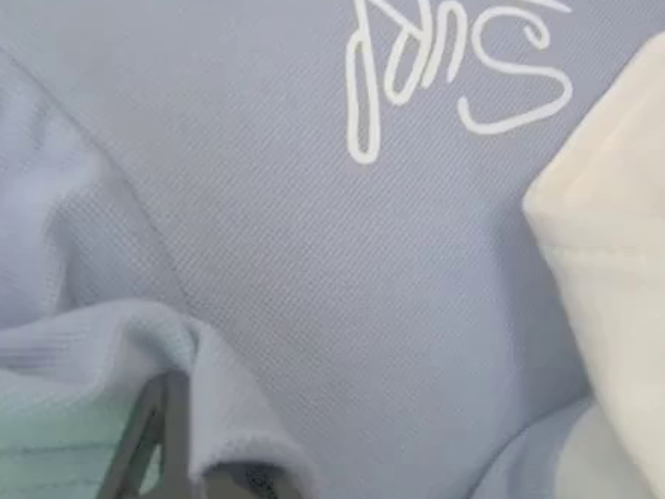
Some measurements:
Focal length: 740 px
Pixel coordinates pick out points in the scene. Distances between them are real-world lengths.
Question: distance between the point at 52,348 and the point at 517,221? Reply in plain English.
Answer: Straight-line distance, the point at 52,348 to the point at 517,221: 98 mm.

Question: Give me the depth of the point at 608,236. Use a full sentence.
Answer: Measured from the camera, the point at 608,236 is 129 mm away.

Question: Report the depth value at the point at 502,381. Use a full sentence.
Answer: The point at 502,381 sits 150 mm from the camera.

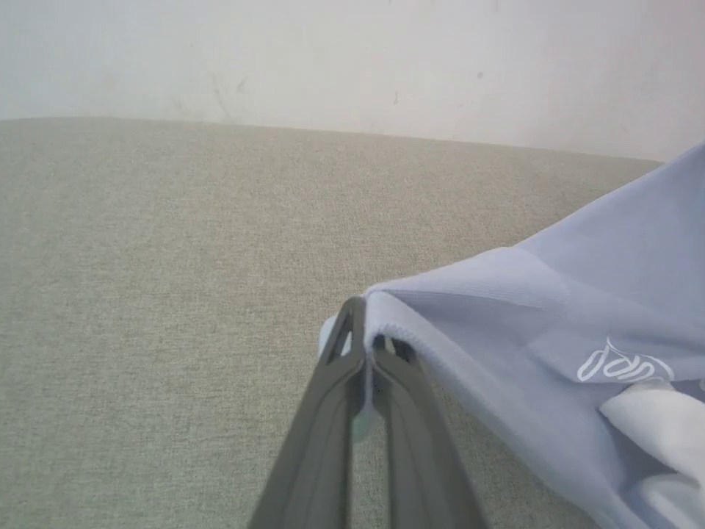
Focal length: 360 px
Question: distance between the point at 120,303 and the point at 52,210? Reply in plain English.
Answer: Straight-line distance, the point at 120,303 to the point at 52,210: 122 mm.

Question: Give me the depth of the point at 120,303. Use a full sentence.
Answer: Measured from the camera, the point at 120,303 is 226 mm away.

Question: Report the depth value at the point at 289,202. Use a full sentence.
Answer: The point at 289,202 sits 308 mm from the camera.

